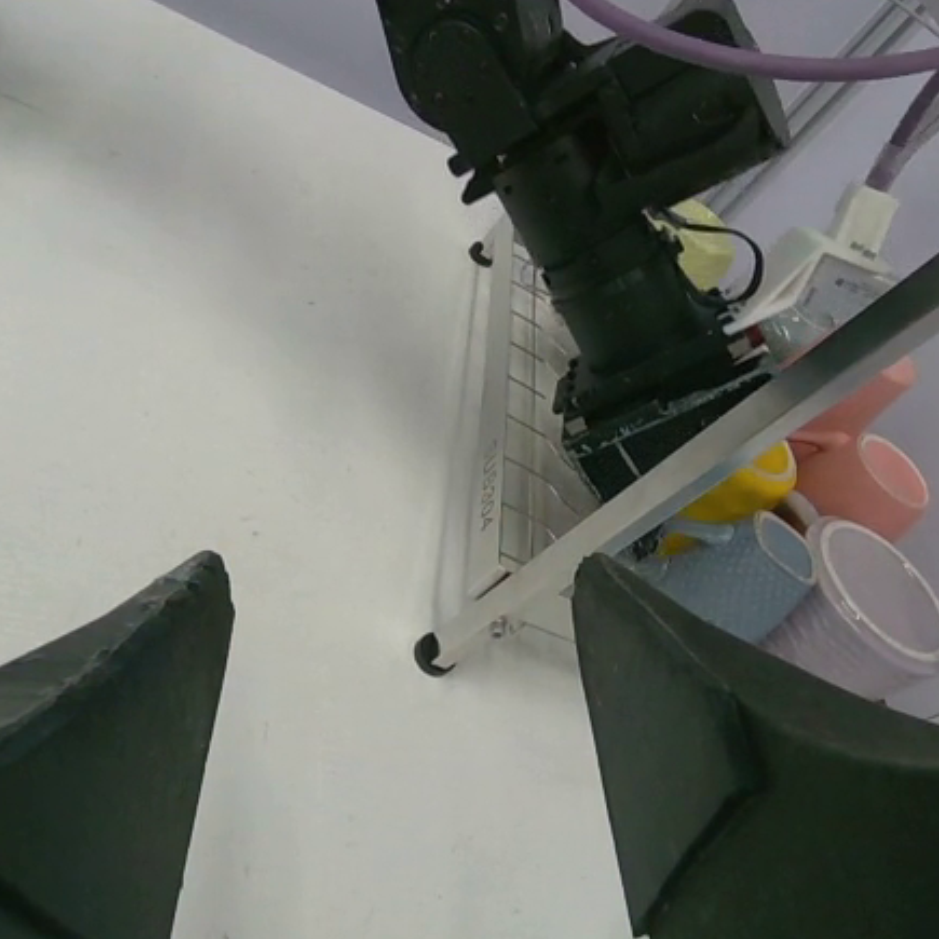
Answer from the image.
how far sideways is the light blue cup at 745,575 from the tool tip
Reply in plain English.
Laterally, the light blue cup at 745,575 lies away from the gripper tips by 17.1 cm right.
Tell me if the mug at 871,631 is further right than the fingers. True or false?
true
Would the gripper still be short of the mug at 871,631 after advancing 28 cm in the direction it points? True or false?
false
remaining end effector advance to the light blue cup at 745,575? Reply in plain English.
The axial distance from the jaws to the light blue cup at 745,575 is 15.1 cm.
